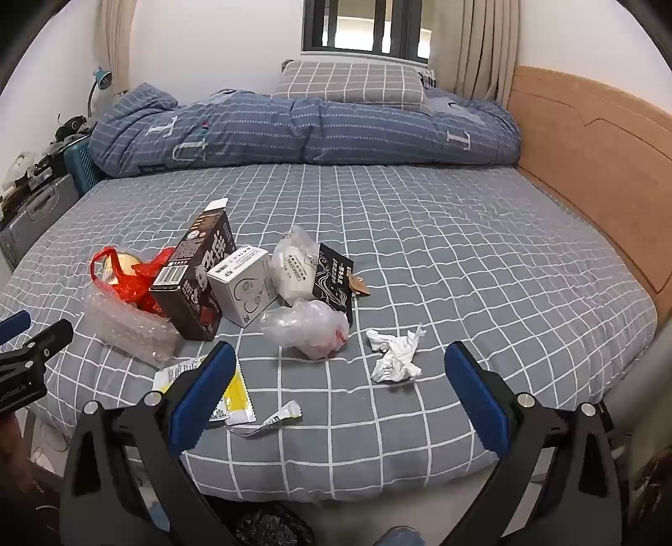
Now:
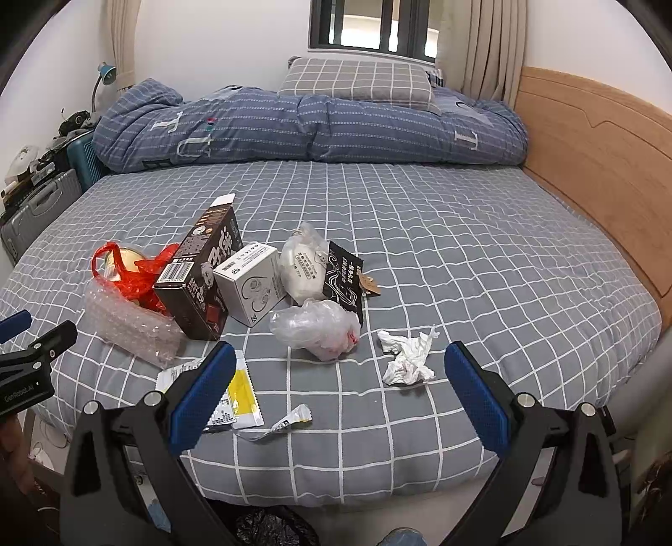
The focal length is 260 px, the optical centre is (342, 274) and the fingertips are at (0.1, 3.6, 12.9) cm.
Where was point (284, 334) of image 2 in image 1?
[273, 333]
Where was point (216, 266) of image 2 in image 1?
[209, 269]
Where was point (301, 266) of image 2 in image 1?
[291, 268]
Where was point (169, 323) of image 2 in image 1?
[165, 324]
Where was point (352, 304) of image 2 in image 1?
[342, 304]
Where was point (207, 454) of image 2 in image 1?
[202, 450]
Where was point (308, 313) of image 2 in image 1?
[297, 313]
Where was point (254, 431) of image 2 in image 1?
[247, 427]
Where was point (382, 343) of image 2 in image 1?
[371, 342]
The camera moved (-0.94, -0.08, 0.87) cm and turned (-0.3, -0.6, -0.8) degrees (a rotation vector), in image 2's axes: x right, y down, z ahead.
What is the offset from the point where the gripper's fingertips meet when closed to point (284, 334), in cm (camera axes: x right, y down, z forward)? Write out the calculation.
In image 1: (273, 333)
Lens distortion: small
With the camera's turn undone = (273, 333) rotated by (0.3, 0.6, 0.8) degrees = (275, 330)
Parallax in x = 275 - 284 = -9 px, too small to triangulate
Estimated depth ≈ 21.8 cm
Right of the camera ≈ -5.1 cm
Down from the camera ≈ 5.3 cm
From the fingertips = (right, down, depth) - fingertips = (-5.1, 5.3, 21.8) - (0.1, 3.6, 12.9) = (-5.2, 1.7, 8.9) cm
Would the fingertips close on that exact spot? no
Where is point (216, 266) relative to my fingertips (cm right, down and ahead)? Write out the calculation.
In image 1: (209, 269)
Lens distortion: small
With the camera's turn undone = (209, 269) rotated by (0.3, 0.6, 0.8) degrees = (212, 266)
Parallax in x = 212 - 216 = -4 px, too small to triangulate
Estimated depth ≈ 27.0 cm
Right of the camera ≈ -14.3 cm
Down from the camera ≈ -0.9 cm
From the fingertips = (right, down, depth) - fingertips = (-14.3, -0.9, 27.0) - (0.1, 3.6, 12.9) = (-14.4, -4.5, 14.1) cm
Would the fingertips close on that exact spot? no
